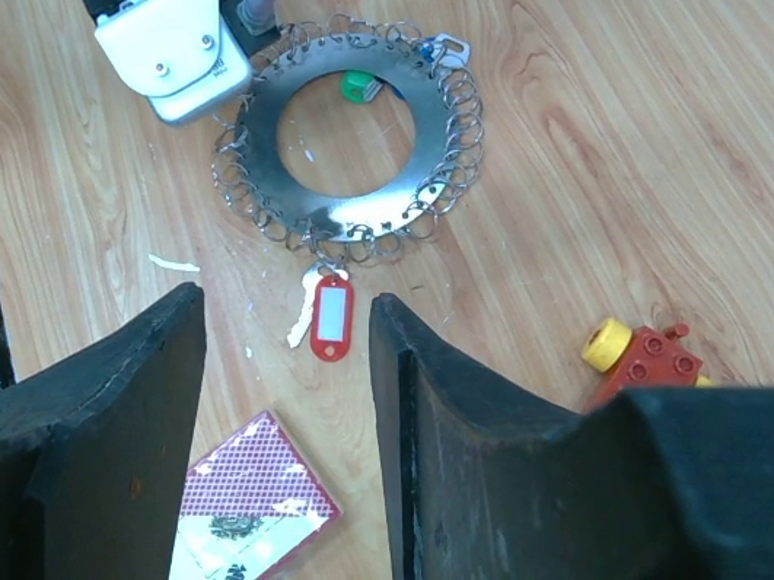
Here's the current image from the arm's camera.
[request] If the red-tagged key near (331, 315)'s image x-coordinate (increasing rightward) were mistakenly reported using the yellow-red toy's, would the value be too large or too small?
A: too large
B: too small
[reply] A
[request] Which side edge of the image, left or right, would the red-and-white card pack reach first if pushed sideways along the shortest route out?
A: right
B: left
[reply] B
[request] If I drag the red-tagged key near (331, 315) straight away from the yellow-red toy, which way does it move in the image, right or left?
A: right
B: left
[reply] B
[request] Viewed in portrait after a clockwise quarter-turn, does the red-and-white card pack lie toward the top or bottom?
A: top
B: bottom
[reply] A
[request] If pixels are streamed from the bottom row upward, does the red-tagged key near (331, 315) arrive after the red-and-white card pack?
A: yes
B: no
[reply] A
